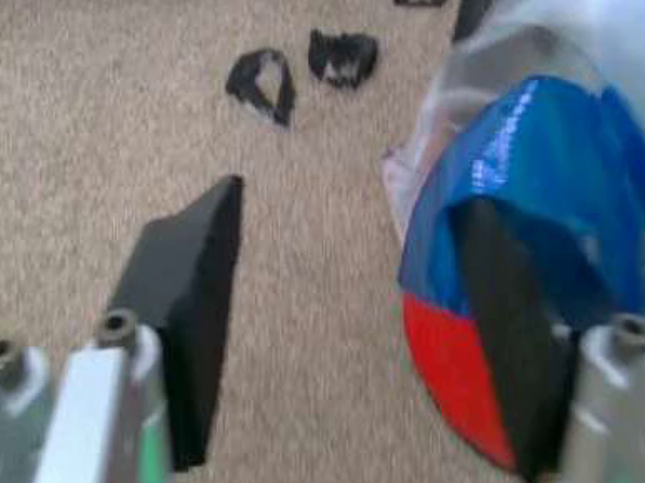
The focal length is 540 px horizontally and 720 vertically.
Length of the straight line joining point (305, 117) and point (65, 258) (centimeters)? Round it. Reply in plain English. The distance is about 21 cm.
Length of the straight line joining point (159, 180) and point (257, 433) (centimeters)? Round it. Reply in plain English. The distance is about 18 cm.
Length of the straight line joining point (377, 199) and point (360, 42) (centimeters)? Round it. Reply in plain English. The distance is about 13 cm.
